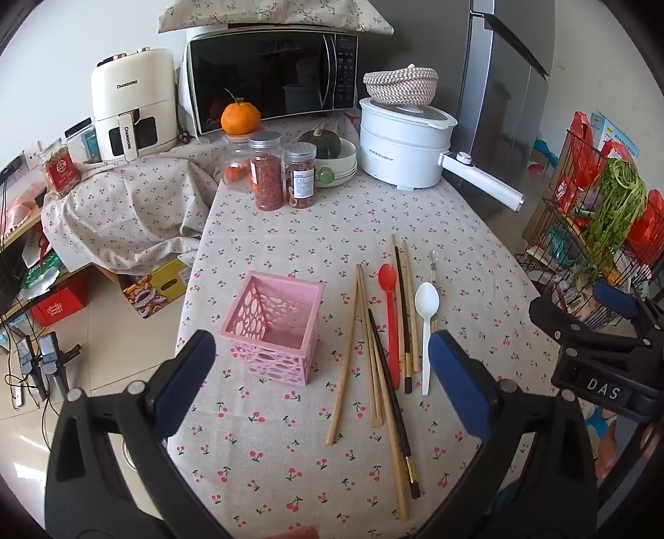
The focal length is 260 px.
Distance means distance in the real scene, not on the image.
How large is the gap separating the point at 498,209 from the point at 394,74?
99.3cm

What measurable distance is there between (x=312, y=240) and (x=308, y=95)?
0.437 meters

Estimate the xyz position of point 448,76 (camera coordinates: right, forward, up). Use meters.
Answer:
(0.358, 0.511, 0.518)

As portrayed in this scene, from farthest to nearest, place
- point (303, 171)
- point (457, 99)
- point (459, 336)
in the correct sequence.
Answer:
point (457, 99)
point (303, 171)
point (459, 336)

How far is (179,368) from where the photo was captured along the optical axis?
7.7 centimetres

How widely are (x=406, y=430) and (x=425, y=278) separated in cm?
23.5

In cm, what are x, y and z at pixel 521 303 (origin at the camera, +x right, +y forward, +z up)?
(34.2, 33.1, -7.2)

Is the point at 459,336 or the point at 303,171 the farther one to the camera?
the point at 303,171

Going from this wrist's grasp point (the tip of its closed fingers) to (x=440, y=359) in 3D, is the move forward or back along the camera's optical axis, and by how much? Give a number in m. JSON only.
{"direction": "back", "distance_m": 0.037}

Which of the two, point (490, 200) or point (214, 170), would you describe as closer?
point (214, 170)

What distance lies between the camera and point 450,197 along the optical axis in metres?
0.553

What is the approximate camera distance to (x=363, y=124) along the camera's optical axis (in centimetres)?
52.2

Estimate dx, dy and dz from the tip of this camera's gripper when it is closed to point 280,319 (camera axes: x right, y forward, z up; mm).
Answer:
(-47, 160, -33)

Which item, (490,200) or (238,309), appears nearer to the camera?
(238,309)

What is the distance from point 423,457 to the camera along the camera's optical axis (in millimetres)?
192

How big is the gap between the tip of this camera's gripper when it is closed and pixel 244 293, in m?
0.122

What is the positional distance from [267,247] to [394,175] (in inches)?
12.97

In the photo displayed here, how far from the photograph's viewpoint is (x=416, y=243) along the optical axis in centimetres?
43.6

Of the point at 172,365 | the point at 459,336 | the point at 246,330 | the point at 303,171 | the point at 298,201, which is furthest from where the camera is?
the point at 298,201

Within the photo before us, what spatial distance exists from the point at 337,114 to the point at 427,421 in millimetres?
804

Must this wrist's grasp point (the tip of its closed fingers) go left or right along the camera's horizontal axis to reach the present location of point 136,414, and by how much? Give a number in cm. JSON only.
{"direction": "left", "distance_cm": 5.5}

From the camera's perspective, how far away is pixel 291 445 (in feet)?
0.690

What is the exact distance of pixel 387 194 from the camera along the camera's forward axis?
547 millimetres

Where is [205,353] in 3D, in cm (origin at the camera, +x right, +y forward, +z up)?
(-4.9, 9.6, -4.0)

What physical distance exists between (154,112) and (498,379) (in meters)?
0.840

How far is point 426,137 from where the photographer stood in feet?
1.481

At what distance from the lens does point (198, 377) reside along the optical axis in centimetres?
8.8
